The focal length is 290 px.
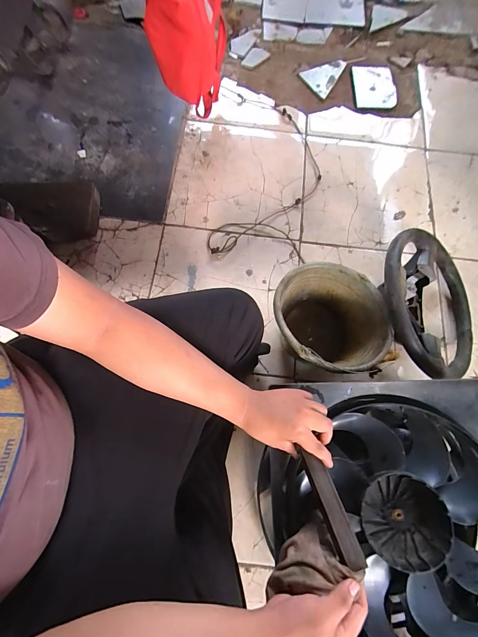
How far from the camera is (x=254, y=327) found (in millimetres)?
504

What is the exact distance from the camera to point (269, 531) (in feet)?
2.04

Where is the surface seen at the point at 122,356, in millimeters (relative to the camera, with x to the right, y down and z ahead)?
(-160, 53, 398)

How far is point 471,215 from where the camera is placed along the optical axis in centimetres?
82.8

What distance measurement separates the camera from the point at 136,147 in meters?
0.87

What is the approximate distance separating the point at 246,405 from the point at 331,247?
0.57 metres

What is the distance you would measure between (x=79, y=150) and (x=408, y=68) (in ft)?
3.35

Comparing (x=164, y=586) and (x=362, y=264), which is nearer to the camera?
(x=164, y=586)

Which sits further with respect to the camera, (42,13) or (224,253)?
(224,253)

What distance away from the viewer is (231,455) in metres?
0.67

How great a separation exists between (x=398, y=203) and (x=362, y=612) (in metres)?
0.91

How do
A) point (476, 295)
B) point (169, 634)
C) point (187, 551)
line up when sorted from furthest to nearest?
point (476, 295), point (187, 551), point (169, 634)

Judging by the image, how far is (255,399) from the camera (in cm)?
45.2

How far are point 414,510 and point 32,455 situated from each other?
1.897 ft

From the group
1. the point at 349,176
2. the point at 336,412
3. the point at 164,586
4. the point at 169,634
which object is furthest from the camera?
the point at 349,176

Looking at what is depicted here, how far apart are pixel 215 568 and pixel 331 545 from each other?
189 millimetres

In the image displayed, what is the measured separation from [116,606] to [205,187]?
0.90 meters

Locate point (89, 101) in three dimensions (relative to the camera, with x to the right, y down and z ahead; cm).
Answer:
(-44.3, -64.4, 87.3)

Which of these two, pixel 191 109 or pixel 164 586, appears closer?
pixel 164 586

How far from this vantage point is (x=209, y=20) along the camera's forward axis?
2.018ft

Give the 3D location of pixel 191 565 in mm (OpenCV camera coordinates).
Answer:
(-73, 378, 440)

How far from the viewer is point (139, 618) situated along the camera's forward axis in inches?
14.09

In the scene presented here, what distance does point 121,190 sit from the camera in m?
0.83
